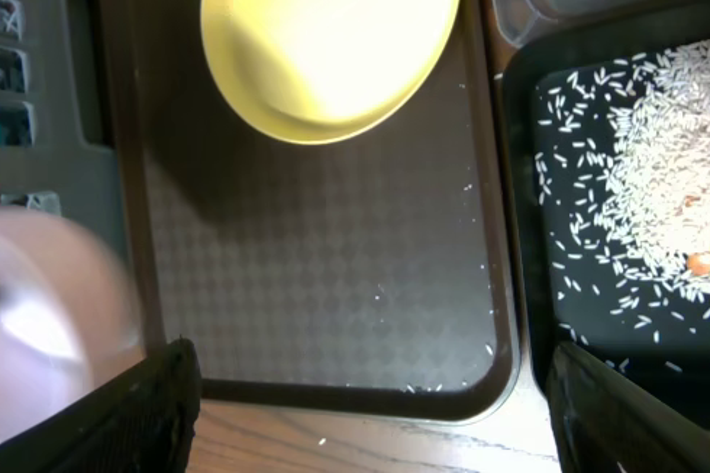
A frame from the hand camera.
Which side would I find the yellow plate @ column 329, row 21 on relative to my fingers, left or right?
left
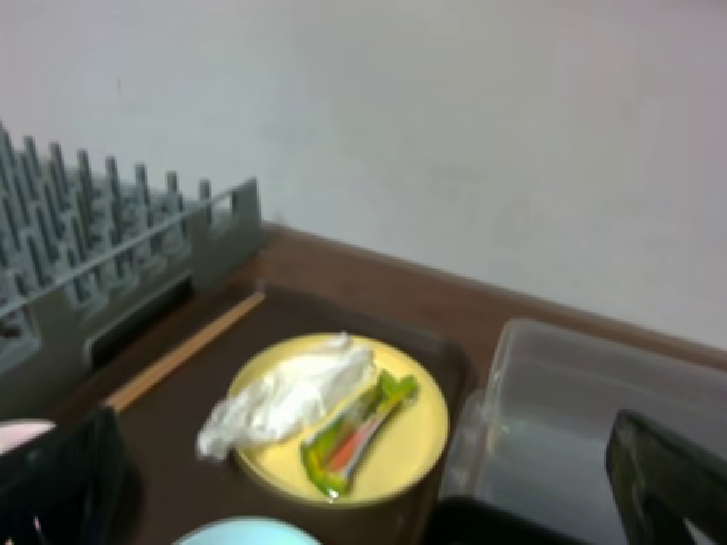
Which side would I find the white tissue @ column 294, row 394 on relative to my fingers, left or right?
left
